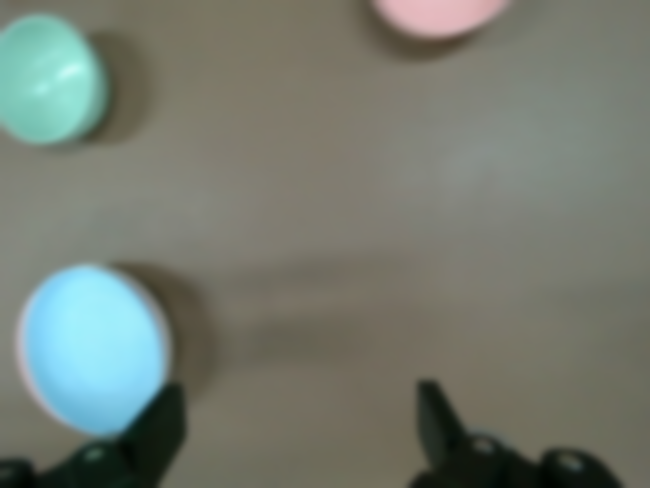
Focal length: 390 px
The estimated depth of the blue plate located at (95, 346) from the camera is 47.2 centimeters.
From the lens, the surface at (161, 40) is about 45.4 centimeters away.
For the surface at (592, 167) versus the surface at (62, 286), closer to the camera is the surface at (592, 167).
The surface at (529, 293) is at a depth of 40.4 centimeters.
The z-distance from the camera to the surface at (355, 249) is 43.3 centimeters.
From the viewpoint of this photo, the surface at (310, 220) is 44.0 centimeters away.
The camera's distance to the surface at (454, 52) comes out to 39.9 centimeters.
